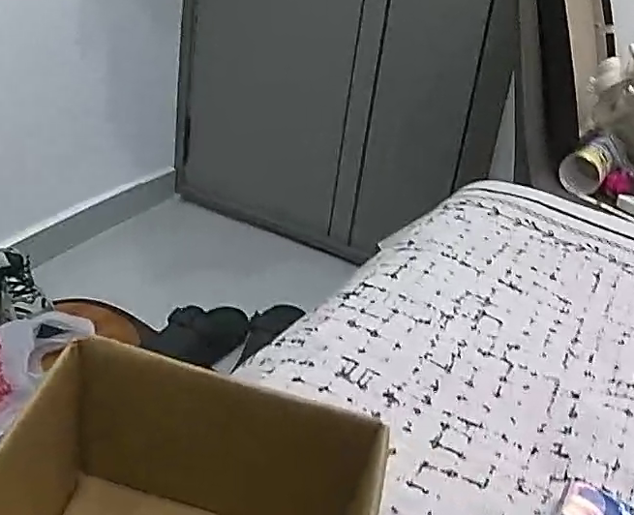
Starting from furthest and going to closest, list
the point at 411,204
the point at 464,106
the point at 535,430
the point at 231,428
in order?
the point at 411,204
the point at 464,106
the point at 535,430
the point at 231,428

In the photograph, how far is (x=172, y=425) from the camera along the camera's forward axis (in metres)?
0.34

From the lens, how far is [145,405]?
33.7 centimetres

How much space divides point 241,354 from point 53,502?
920 millimetres

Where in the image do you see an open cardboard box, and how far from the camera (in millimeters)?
(162, 419), 339 millimeters

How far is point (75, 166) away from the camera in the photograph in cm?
152.0

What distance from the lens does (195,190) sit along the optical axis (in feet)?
6.05

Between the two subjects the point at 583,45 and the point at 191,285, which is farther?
the point at 191,285

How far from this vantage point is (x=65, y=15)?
134.5cm

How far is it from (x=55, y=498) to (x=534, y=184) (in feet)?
2.59

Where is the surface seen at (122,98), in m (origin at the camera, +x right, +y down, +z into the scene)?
(-0.436, -0.373, 1.580)

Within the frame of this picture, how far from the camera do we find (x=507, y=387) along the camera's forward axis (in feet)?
1.69

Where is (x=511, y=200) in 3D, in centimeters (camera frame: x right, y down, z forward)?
(22.1, -6.9, 80.9)

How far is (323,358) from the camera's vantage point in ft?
1.64

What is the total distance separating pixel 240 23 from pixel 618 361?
1.29m

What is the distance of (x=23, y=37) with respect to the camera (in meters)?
1.27

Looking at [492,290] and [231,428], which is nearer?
[231,428]

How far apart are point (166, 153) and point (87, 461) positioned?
4.911 feet
